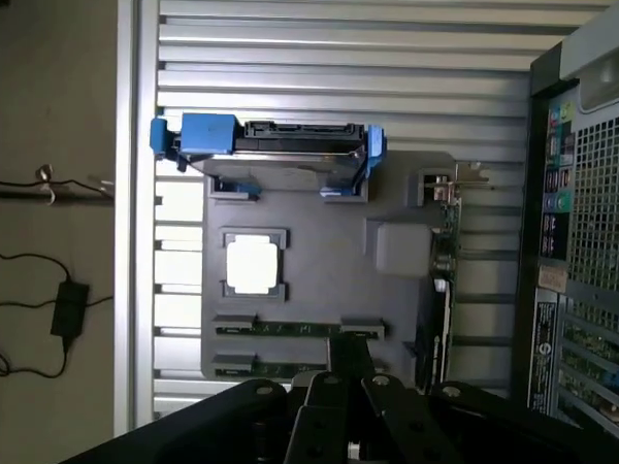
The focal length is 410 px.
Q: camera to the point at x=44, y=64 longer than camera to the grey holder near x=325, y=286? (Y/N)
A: Y
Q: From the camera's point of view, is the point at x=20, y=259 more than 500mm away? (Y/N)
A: Y
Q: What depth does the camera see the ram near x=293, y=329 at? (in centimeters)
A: approx. 35.6cm
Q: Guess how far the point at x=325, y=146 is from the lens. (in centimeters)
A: approx. 20.5cm
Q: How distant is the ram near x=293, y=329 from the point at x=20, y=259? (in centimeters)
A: approx. 124.8cm
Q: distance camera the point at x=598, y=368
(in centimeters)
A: approx. 28.5cm
